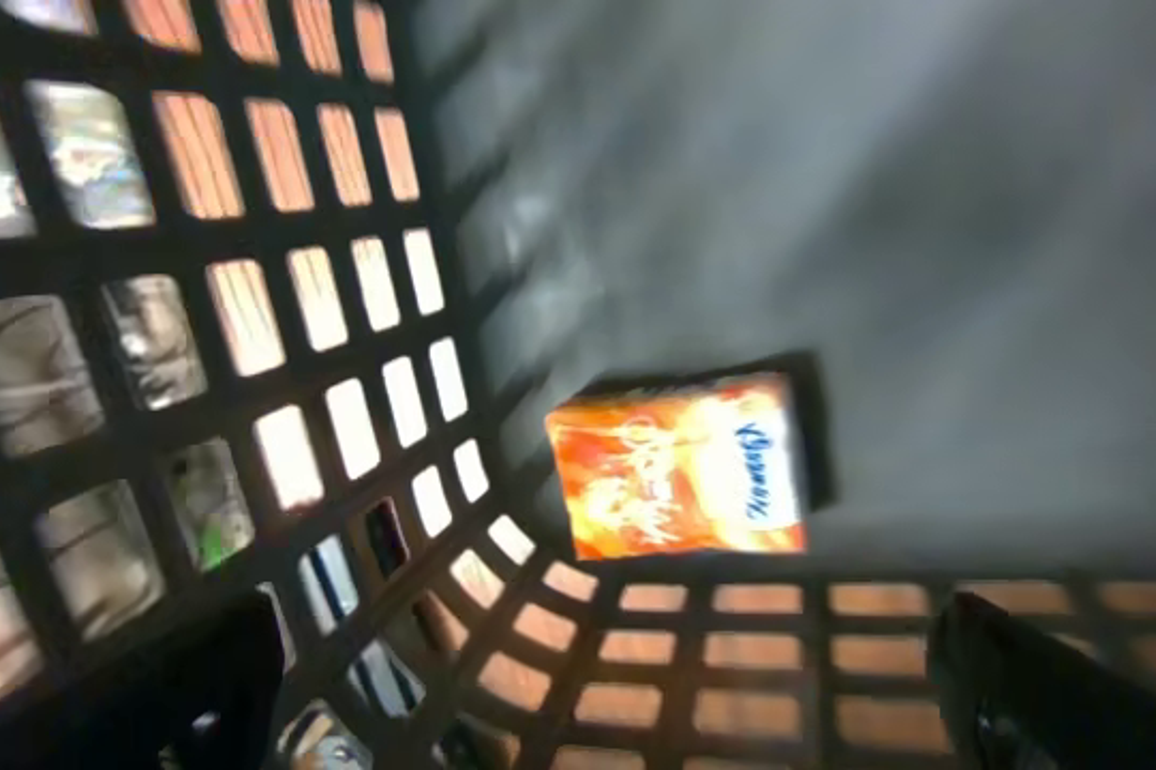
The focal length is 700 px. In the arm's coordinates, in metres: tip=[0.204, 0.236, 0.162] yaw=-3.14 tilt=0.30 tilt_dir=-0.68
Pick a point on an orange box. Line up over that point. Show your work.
Orange box: pixel (675, 463)
Spot straight below the gripper: (694, 395)
Gap right in the image ≈ -0.004 m
Gap up in the image ≈ -0.020 m
Image right, in the arm's axes = (cos(yaw), sin(yaw)) = (cos(-3.14), sin(-3.14)) = (-1.000, -0.002)
Image up, in the arm's axes = (-sin(yaw), cos(yaw)) = (0.002, -1.000)
Move = gap right * image right + gap up * image up = -0.004 * (-1.000, -0.002) + (-0.020) * (0.002, -1.000) = (0.004, 0.020) m
New position = tip + move = (0.204, 0.236) + (0.004, 0.020) = (0.208, 0.256) m
Distance to move = sqrt(0.004^2 + 0.020^2) = 0.02040 m
Lined up before the move (within 0.02 m)? 0.02040 >= 0.02, so no
